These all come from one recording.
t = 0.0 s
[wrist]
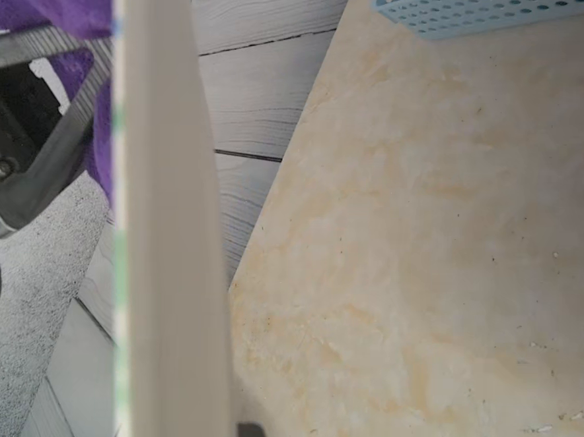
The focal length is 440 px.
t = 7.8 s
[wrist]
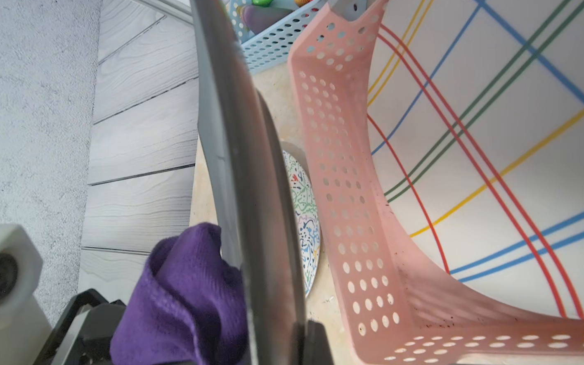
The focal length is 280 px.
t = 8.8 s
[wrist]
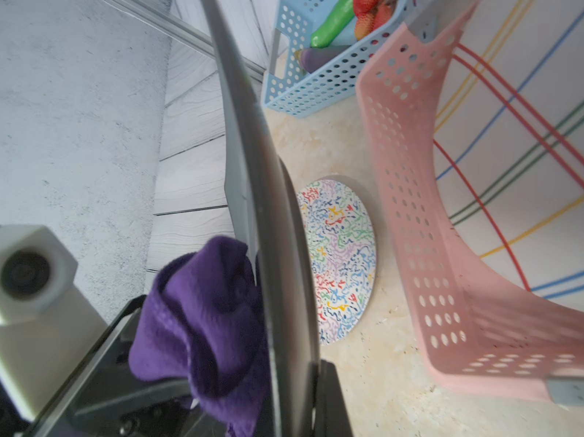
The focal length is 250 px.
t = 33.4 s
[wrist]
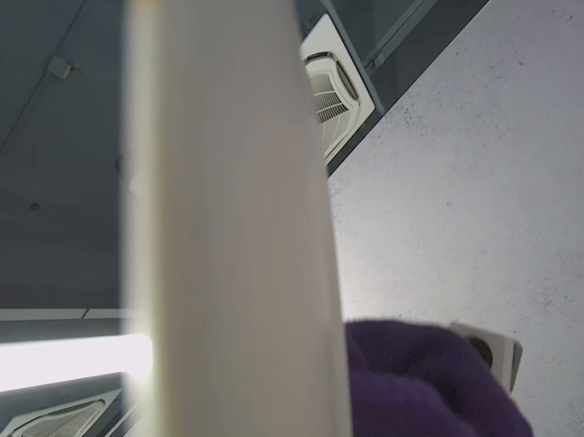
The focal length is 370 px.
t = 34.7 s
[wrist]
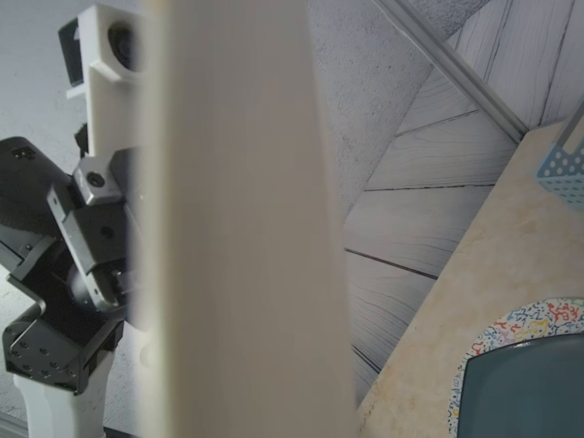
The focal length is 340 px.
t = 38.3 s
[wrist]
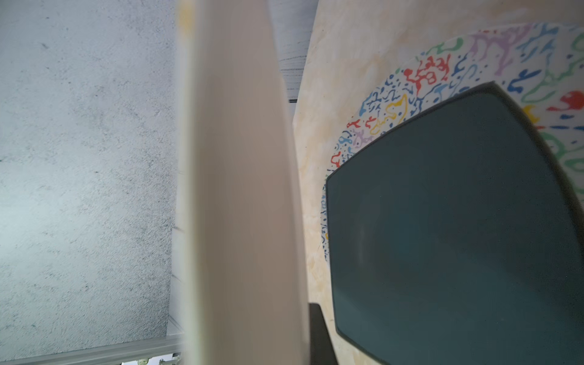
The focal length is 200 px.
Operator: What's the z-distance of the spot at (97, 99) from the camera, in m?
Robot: About 0.604 m
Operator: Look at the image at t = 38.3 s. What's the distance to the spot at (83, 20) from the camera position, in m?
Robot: About 0.563 m
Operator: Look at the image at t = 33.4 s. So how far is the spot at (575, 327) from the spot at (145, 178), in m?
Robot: About 0.579 m
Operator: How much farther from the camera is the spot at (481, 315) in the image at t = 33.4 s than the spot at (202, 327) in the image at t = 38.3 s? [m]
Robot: 0.449 m
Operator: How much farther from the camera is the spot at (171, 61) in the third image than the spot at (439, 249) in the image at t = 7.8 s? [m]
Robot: 0.374 m
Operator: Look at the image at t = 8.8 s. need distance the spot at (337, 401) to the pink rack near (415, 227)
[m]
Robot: About 0.198 m
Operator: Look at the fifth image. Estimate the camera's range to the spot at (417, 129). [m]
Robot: About 0.771 m
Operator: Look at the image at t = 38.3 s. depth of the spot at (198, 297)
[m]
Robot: About 0.082 m
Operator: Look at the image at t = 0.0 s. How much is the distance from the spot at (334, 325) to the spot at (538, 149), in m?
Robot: About 0.241 m
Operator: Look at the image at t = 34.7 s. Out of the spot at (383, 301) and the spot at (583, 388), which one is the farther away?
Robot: The spot at (383, 301)
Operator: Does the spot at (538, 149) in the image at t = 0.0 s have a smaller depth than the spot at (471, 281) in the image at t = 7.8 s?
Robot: No
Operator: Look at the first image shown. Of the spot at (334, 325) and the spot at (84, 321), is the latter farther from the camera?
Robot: Yes
